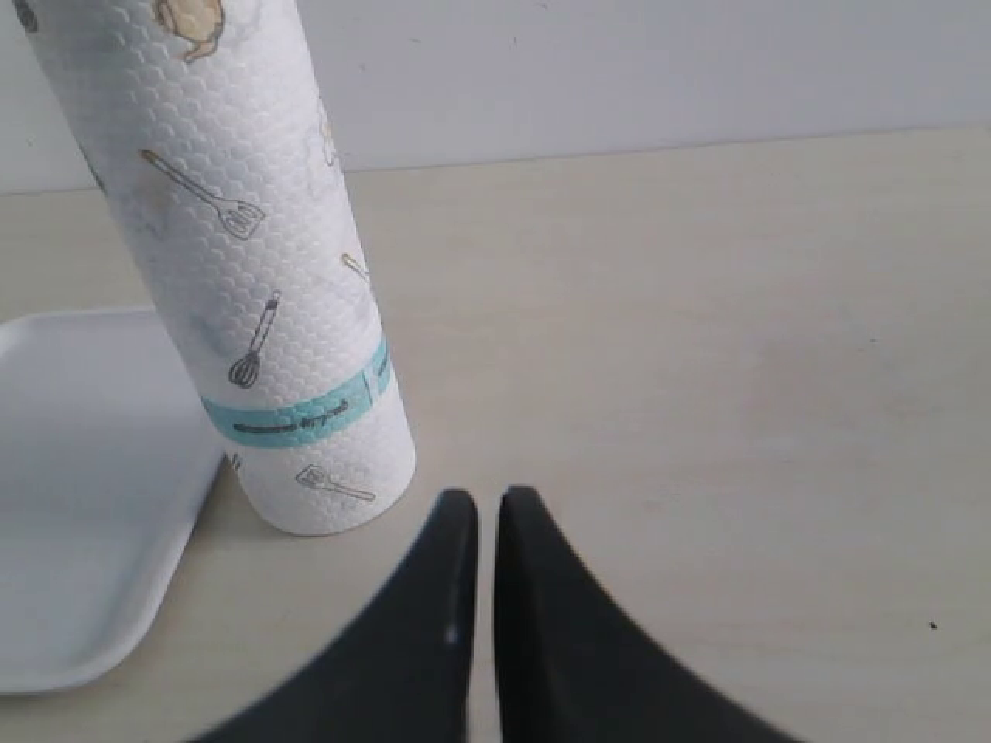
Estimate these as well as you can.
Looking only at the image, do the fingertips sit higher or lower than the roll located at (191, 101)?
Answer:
In the image, the fingertips appear lower than the roll located at (191, 101).
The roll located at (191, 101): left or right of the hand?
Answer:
Looks like left.
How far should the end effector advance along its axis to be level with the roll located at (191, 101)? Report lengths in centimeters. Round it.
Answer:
It's 14 cm.
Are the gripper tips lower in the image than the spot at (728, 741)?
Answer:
No.
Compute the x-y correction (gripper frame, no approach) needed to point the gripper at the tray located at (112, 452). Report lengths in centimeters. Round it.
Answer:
It's 20 cm left and 12 cm down.
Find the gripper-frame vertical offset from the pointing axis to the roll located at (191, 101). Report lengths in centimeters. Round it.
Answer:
You'd move 6 cm up.
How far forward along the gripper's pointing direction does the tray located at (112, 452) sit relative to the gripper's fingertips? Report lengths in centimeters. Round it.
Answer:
About 26 cm along the axis.
